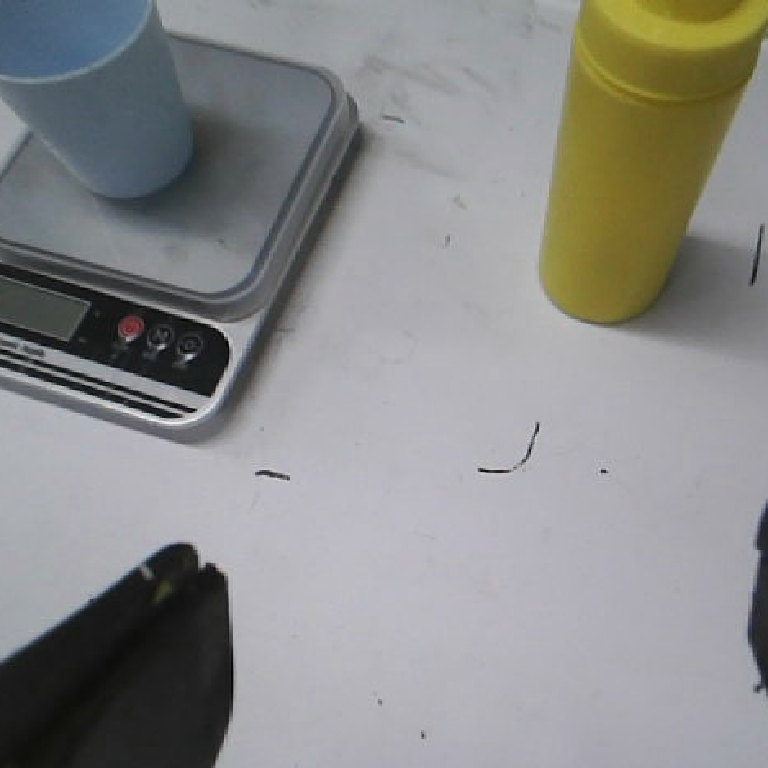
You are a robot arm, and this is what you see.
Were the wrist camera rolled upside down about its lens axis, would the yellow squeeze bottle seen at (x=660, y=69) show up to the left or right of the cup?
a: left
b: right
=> a
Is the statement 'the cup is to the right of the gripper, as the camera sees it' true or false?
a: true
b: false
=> b
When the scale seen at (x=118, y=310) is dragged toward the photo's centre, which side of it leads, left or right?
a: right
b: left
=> a
